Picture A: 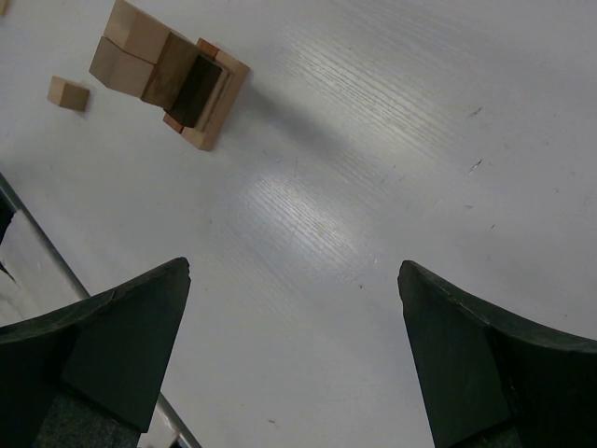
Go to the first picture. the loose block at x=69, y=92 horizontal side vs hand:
left
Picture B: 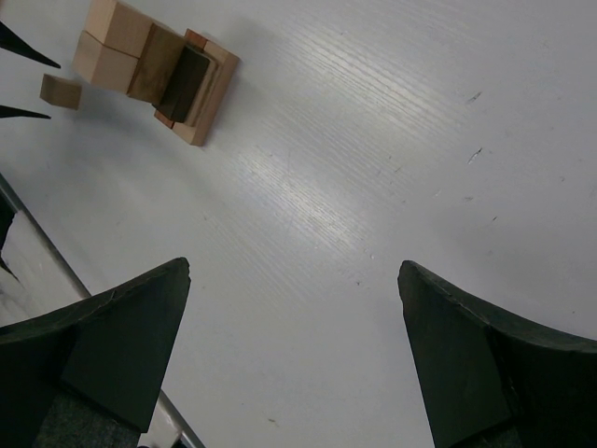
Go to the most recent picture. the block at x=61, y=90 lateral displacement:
28.5 cm left
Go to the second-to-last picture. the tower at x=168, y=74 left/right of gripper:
left
